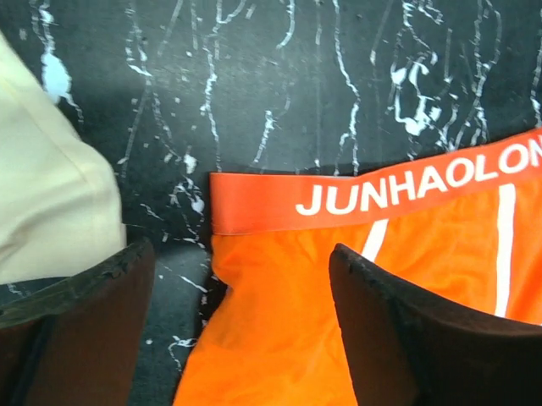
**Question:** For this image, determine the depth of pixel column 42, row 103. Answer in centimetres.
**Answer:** 15.1 cm.

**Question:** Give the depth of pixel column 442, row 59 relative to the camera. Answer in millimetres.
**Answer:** 214 mm.

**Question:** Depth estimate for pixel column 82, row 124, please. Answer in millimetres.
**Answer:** 161 mm.

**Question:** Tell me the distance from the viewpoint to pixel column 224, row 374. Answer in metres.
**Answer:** 0.209 m.

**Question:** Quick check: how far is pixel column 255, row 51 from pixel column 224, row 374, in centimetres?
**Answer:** 17.7 cm.

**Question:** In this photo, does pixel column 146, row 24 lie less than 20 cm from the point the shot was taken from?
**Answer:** Yes.

